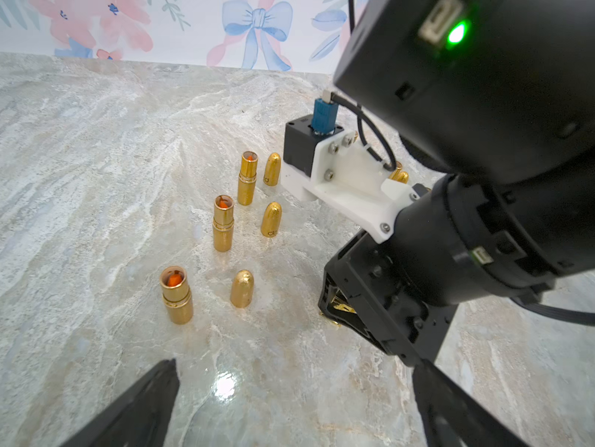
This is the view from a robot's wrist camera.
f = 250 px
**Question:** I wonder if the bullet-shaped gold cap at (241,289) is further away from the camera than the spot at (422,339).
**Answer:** yes

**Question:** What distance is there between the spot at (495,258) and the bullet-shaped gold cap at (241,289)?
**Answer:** approx. 16.6 centimeters

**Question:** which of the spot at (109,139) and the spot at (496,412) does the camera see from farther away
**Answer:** the spot at (109,139)

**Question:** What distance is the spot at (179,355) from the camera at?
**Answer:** approx. 18.9 centimeters

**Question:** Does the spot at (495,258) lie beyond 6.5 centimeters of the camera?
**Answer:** yes

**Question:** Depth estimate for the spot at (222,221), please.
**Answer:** approx. 21.9 centimeters

